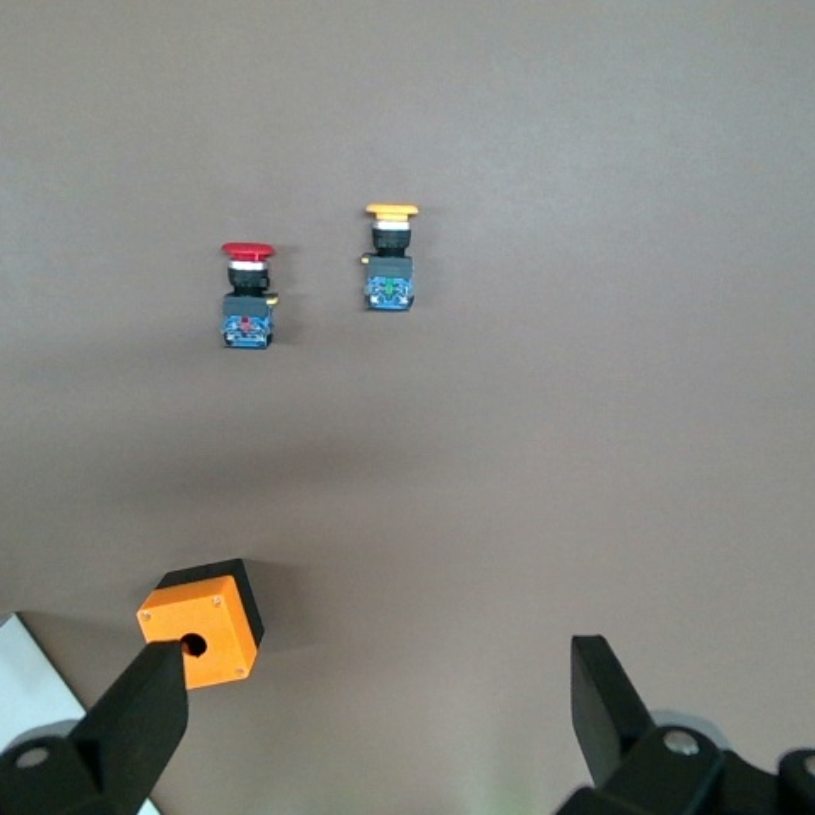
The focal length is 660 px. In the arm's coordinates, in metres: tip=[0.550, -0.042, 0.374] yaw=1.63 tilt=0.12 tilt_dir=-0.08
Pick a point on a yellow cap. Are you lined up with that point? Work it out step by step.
Yellow cap: pixel (386, 211)
Going straight down, the gripper lands at: (410, 376)
Offset right in the picture ≈ -0.015 m
Offset up in the picture ≈ 0.127 m
Picture right, in the arm's axes = (cos(yaw), sin(yaw)) = (cos(1.63), sin(1.63)) = (-0.059, 0.998)
Picture up, in the arm's axes = (-sin(yaw), cos(yaw)) = (-0.998, -0.059)
Move = offset right × picture right + offset up × picture up = -0.015 × (-0.059, 0.998) + 0.127 × (-0.998, -0.059) = (-0.126, -0.022) m
New position = tip + move = (0.550, -0.042) + (-0.126, -0.022) = (0.424, -0.064) m
Distance to move = √((-0.126)² + (-0.022)²) = 0.128 m
Lined up (within 0.02 m)? 0.128 ≥ 0.02, so no
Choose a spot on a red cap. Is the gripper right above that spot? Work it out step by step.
Red cap: pixel (257, 253)
Going straight down, the gripper lands at: (410, 376)
Offset right in the picture ≈ -0.109 m
Offset up in the picture ≈ 0.099 m
Picture right, in the arm's axes = (cos(yaw), sin(yaw)) = (cos(1.63), sin(1.63)) = (-0.059, 0.998)
Picture up, in the arm's axes = (-sin(yaw), cos(yaw)) = (-0.998, -0.059)
Move = offset right × picture right + offset up × picture up = -0.109 × (-0.059, 0.998) + 0.099 × (-0.998, -0.059) = (-0.092, -0.115) m
New position = tip + move = (0.550, -0.042) + (-0.092, -0.115) = (0.458, -0.157) m
Distance to move = √((-0.092)² + (-0.115)²) = 0.147 m
Lined up (within 0.02 m)? 0.147 ≥ 0.02, so no
